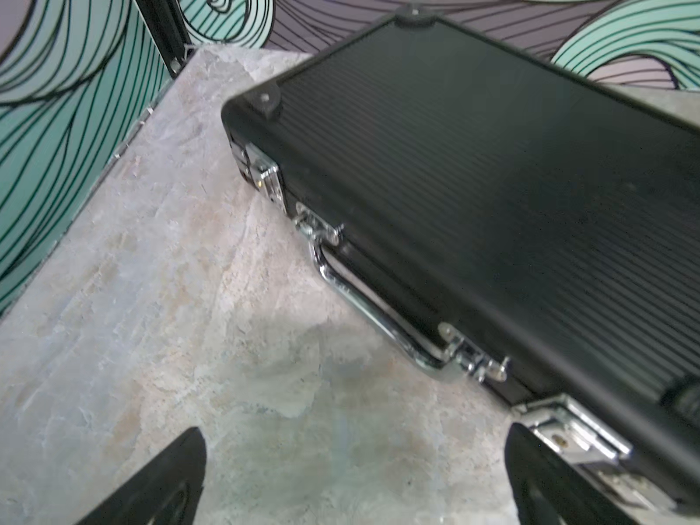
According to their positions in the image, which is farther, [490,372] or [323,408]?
[323,408]

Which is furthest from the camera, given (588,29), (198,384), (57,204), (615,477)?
(588,29)

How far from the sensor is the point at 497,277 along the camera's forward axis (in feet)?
0.456

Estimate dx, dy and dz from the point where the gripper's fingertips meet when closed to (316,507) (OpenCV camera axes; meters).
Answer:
(-0.019, 0.065, 0.054)

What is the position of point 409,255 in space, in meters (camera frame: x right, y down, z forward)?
(0.030, -0.003, 0.148)

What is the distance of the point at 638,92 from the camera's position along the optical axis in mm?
310

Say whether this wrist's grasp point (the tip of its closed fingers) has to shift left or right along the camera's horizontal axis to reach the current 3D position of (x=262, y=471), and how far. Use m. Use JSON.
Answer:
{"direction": "left", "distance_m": 0.049}

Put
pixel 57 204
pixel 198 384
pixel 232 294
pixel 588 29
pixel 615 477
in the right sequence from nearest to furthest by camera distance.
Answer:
pixel 615 477
pixel 198 384
pixel 232 294
pixel 57 204
pixel 588 29

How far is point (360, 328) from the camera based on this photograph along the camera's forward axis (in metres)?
0.189

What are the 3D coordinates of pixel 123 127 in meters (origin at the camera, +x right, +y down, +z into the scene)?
(-0.240, -0.133, 0.317)

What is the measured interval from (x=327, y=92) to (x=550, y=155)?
14.9 centimetres

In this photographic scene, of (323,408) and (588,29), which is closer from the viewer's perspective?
(323,408)

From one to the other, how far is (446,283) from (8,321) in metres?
0.288

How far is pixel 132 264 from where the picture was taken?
8.82 inches

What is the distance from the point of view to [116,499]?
66 millimetres

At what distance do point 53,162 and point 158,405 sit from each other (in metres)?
0.226

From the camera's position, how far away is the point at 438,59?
0.226 m

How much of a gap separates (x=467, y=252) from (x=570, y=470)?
0.302ft

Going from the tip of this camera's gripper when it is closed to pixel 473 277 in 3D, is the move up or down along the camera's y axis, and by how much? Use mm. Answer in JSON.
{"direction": "up", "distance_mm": 46}

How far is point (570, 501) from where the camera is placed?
6.4cm

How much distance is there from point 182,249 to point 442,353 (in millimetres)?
201

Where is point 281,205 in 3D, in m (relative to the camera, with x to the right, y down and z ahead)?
(-0.049, -0.038, 0.211)

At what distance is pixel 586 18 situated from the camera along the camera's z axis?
311 millimetres

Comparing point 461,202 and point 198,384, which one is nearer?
point 461,202

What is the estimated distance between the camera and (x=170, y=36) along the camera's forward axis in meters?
0.366

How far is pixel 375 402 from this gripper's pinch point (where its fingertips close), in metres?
0.081

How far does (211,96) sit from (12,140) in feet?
0.555
